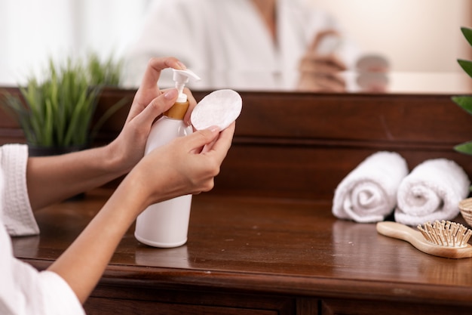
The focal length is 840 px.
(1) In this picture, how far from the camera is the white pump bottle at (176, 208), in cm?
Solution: 94.7 cm.
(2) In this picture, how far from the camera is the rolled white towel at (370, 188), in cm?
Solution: 105.7 cm.
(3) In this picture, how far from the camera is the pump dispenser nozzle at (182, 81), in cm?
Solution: 93.2 cm.
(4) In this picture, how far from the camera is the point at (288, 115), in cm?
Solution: 120.9 cm.
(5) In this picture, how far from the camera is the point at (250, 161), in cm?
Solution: 123.8 cm.
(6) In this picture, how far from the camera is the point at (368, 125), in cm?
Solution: 118.6 cm.
